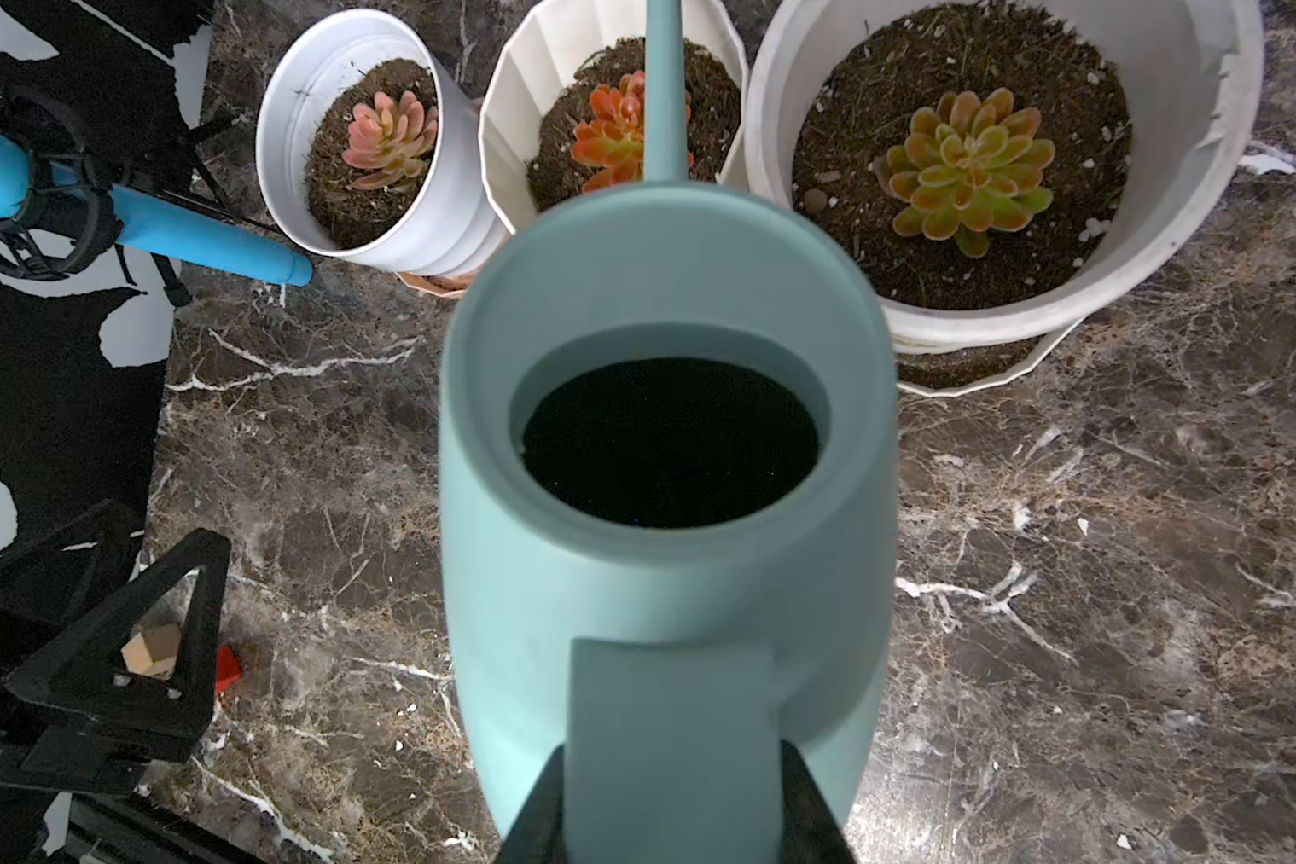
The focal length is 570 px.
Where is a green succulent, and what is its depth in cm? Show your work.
Position in the image: (967, 166)
Edge pixels: (923, 107), (1008, 231)
Apparent size = sqrt((1008 - 923)^2 + (231 - 107)^2) = 150 px
Physical size ≈ 6.0 cm
Distance from the camera = focal length * physical size / apparent size = 570 * 6.0 / 150 = 22.8 cm
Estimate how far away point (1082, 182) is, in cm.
24.2
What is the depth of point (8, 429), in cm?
47.6
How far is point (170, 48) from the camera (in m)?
0.55
